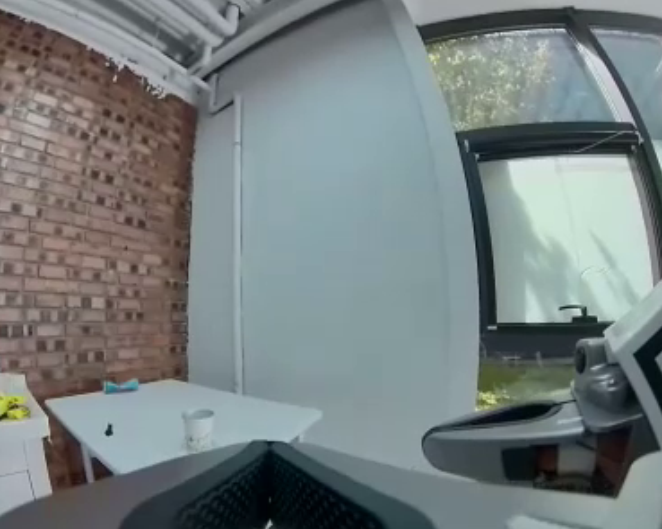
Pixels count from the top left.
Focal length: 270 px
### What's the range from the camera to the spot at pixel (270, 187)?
I'd estimate 124 centimetres.

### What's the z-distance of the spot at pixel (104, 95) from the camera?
Somewhere near 99 centimetres.

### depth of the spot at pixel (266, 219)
The depth is 122 centimetres.

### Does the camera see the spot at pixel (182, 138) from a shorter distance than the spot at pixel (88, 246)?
no

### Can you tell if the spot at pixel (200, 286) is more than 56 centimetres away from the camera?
yes

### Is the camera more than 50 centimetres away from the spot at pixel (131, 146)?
yes

